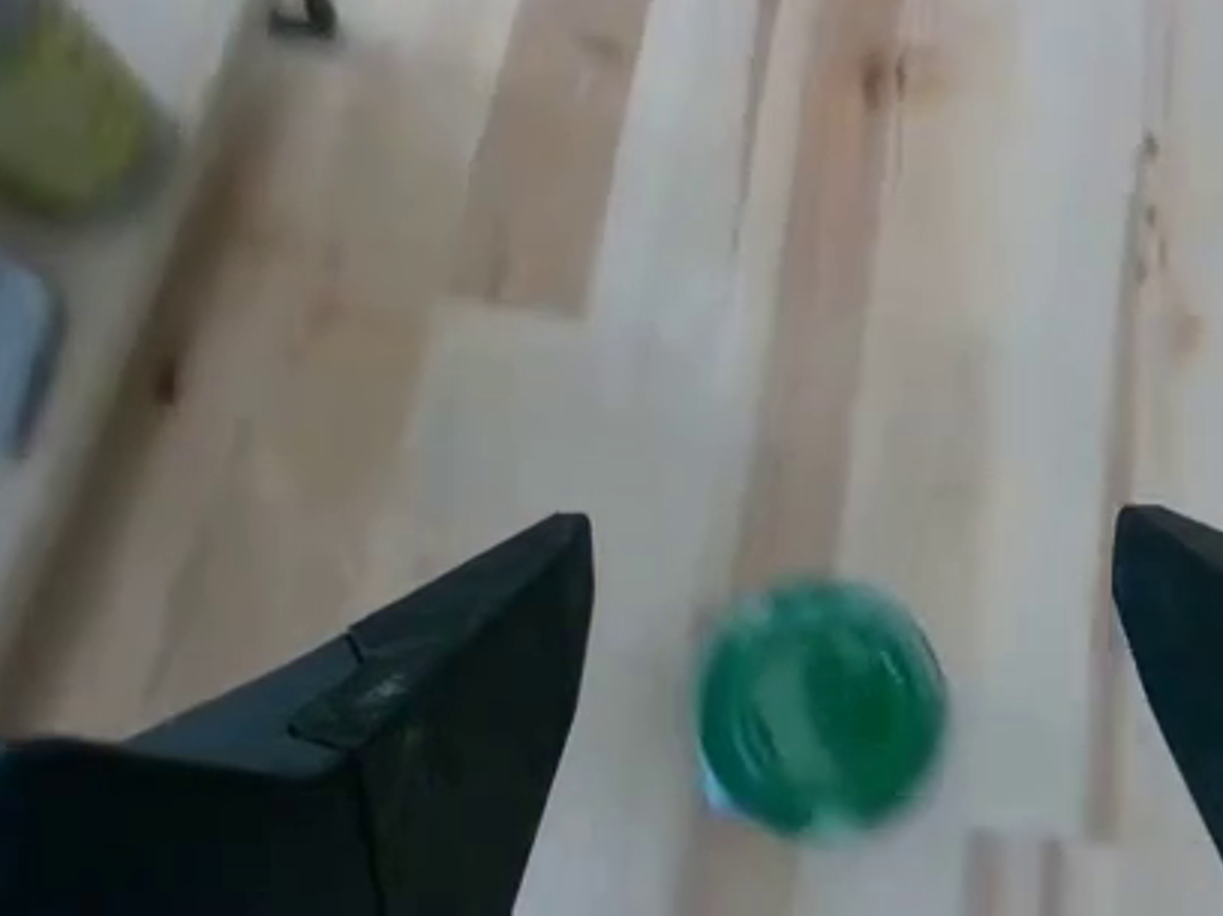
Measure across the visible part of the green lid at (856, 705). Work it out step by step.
True span ≈ 4.3 cm
Edge pixels: (698, 705), (948, 705)
Span in the image = 948 - 698 = 250 px
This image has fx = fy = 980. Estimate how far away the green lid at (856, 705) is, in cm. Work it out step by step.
Distance = focal length * true span / span in the image = 980 * 4.3 / 250 = 16.9 cm
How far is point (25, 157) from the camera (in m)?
0.212
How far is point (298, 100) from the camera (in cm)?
31.2
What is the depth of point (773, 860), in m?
0.257
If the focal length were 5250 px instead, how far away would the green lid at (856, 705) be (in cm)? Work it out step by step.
Distance = focal length * true span / span in the image = 5250 * 4.3 / 250 = 90.3 cm
